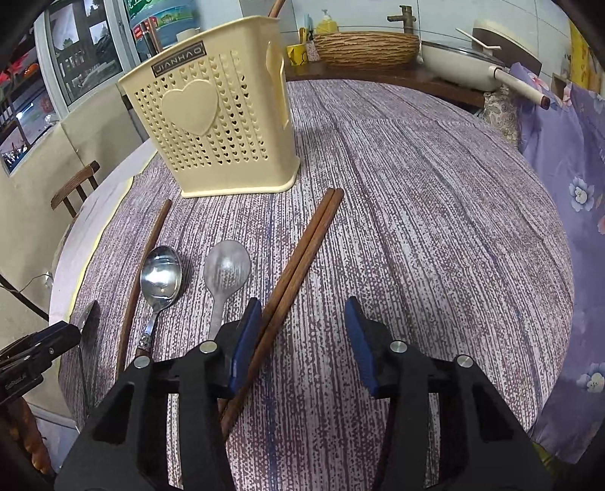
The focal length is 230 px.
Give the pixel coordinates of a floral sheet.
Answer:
(567, 188)

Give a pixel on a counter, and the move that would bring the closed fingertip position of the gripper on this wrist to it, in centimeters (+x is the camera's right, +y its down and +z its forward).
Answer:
(378, 74), offset (22.0, -53.8, 39.7)

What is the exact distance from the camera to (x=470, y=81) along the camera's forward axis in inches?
15.56

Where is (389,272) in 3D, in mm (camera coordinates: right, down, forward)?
(56, 18, 143)

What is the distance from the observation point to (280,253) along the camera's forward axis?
0.17 m

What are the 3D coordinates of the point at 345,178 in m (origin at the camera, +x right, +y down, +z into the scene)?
(0.039, -0.061, 0.210)

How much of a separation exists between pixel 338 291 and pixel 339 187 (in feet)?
0.34

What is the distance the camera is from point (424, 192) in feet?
0.61

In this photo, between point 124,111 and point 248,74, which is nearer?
point 248,74

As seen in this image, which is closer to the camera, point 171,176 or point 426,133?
point 426,133

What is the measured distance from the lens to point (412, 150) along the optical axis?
230 mm

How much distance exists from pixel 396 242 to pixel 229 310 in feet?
0.41

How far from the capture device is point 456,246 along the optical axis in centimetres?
14.5

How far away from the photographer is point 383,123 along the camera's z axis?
0.28 m

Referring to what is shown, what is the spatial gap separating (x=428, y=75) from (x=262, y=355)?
843 millimetres

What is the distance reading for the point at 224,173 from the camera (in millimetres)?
204

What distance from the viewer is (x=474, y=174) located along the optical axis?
0.19 m

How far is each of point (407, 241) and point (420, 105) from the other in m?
0.34

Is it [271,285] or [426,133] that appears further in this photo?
[426,133]
